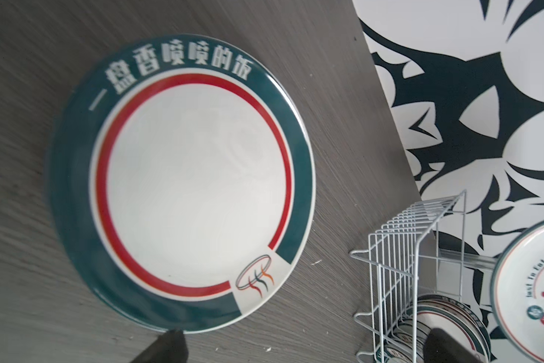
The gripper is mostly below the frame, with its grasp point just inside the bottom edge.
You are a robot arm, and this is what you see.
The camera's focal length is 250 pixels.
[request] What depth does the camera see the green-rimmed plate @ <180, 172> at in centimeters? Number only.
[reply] 17.4
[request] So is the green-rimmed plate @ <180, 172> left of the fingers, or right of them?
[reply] left
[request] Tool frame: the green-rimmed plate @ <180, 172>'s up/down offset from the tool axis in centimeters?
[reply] up 2.8
